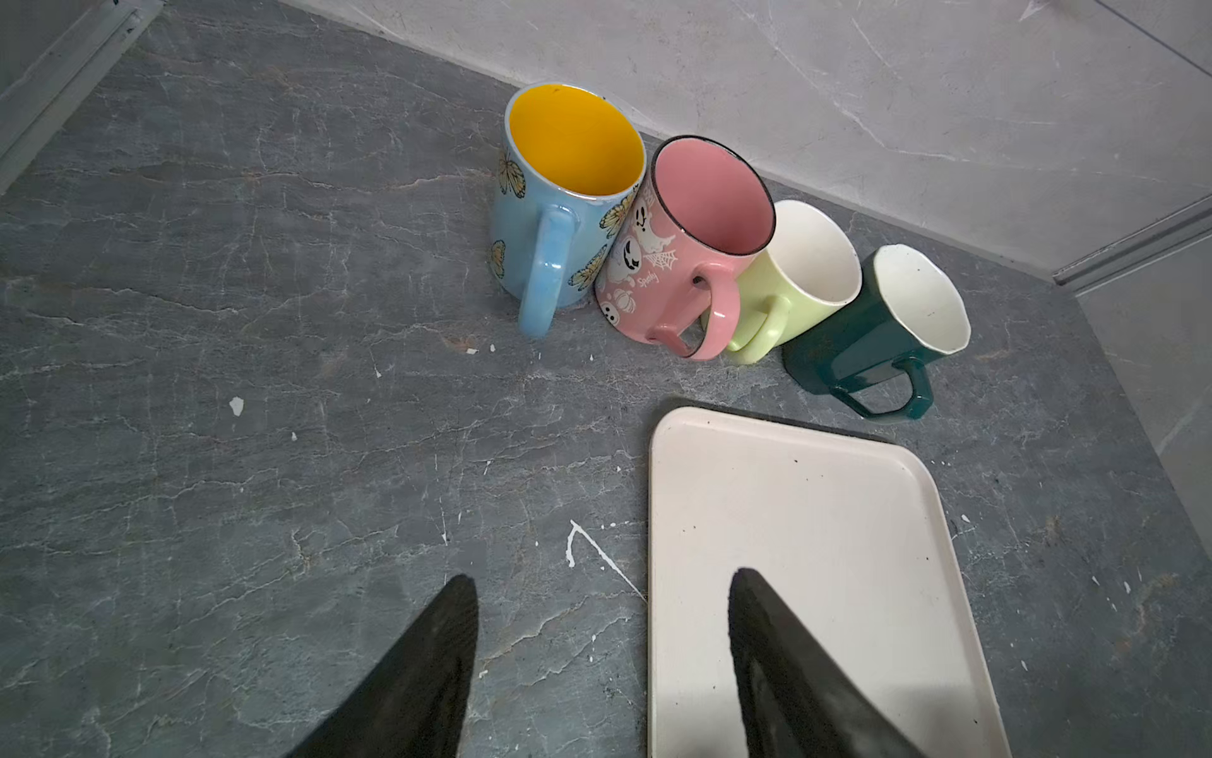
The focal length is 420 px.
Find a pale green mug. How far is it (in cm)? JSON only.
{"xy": [780, 317], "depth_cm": 27.0}
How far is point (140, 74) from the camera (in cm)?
29.4
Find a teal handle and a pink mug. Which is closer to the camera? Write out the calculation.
Teal handle: at (557, 222), depth ~ 22.5 cm
Pink mug: at (701, 219), depth ~ 30.8 cm
Comparison: 22.5 < 30.8
Closer: teal handle
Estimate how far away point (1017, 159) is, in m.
0.504
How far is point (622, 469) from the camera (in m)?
0.295
